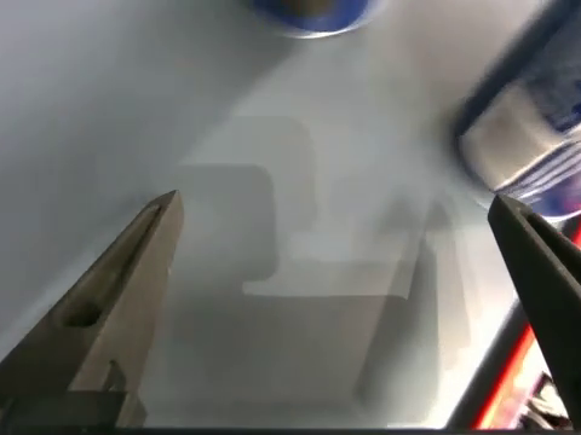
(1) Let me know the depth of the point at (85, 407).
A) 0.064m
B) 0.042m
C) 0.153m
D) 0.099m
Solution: A
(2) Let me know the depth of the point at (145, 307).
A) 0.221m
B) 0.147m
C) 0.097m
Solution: C
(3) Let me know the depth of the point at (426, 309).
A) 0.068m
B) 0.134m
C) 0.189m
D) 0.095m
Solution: B
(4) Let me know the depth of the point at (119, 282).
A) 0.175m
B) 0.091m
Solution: B
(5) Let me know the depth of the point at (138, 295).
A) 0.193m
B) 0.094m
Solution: B
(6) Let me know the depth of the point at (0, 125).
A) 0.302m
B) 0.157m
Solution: B
